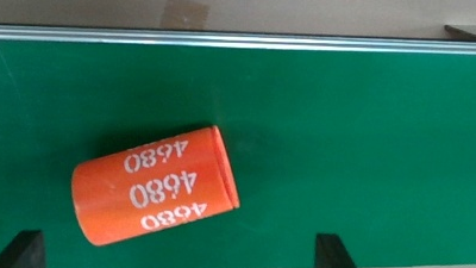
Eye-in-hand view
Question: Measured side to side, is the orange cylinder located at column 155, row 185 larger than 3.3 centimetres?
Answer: yes

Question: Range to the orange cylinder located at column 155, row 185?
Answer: approximately 23.2 centimetres

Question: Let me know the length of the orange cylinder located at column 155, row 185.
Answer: approximately 8.2 centimetres

